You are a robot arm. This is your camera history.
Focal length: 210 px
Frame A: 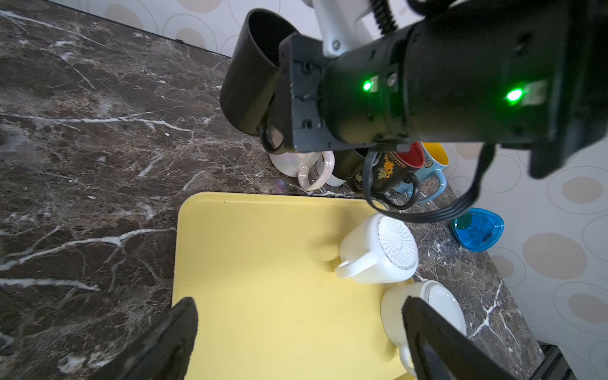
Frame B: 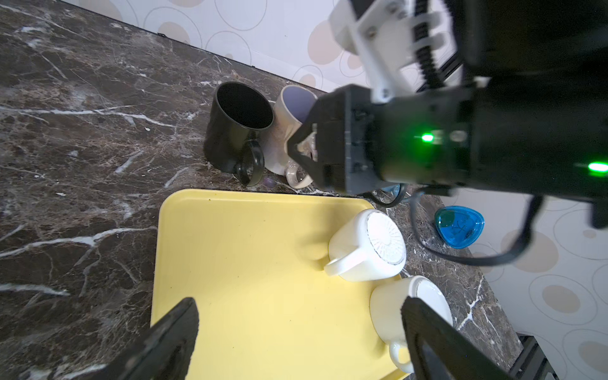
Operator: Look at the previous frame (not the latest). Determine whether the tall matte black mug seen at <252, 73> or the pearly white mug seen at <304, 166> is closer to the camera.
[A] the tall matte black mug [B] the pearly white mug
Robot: [A]
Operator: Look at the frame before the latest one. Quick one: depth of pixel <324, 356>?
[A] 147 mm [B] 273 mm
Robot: [B]
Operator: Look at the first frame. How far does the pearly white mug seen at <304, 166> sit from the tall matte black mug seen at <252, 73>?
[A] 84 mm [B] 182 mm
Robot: [B]
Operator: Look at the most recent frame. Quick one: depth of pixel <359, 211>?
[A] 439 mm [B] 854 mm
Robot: [A]
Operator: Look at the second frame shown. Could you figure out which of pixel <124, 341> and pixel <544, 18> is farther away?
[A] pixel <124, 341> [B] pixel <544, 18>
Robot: [A]
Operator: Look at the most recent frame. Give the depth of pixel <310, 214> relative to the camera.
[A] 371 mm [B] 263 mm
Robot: [A]
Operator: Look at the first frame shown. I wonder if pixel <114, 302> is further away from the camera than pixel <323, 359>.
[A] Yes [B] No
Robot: [B]
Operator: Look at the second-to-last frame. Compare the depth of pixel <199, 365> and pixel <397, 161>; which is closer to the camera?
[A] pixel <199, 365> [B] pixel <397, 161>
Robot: [A]
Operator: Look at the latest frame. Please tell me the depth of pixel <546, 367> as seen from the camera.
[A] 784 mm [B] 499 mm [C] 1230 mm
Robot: [B]
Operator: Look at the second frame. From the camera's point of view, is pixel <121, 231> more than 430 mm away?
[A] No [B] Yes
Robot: [A]
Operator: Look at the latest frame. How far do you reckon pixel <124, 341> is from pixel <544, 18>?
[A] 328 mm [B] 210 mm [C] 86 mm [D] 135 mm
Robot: [A]
